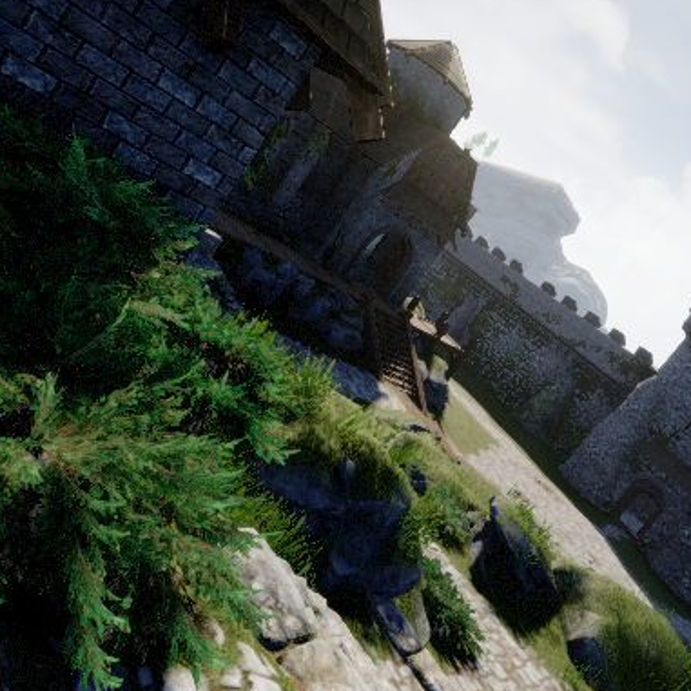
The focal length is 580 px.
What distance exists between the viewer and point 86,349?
3.04 m

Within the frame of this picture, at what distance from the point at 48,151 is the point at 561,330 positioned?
5044 cm

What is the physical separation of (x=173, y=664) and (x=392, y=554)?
5734 mm

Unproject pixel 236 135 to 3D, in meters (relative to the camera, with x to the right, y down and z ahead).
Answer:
(-1.04, -2.06, 5.57)

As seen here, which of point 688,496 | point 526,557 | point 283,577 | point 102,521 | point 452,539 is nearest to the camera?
point 102,521

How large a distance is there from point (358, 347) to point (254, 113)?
21.6m

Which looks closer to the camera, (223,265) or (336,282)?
(223,265)

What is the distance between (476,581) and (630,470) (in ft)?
100

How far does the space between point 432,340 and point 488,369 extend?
2383cm

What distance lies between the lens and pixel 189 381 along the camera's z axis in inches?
173

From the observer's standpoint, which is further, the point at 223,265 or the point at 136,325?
the point at 223,265

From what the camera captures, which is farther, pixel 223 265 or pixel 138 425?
pixel 223 265

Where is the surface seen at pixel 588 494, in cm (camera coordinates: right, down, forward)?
(1742, 1045, 4124)

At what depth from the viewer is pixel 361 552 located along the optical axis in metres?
7.98

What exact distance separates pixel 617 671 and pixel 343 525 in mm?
10610

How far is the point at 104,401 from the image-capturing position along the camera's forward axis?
3062mm

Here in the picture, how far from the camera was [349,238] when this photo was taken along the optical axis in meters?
29.2

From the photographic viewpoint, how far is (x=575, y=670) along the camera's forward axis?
1351 cm

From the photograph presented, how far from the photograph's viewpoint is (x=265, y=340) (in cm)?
555

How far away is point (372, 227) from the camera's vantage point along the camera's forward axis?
96.9 feet

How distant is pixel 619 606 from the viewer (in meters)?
15.7

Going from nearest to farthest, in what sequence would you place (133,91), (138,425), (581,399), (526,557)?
(138,425) < (133,91) < (526,557) < (581,399)

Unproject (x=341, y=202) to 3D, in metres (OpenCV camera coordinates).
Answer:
(-0.12, -7.59, 29.96)
